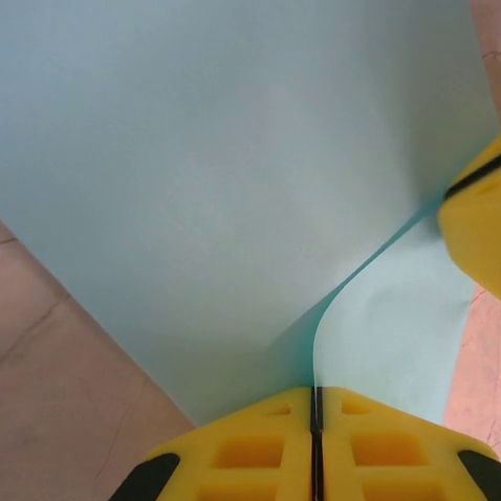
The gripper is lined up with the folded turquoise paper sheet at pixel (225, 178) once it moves 16mm to the left and 52mm up.
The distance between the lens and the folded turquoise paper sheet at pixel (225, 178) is 73mm.
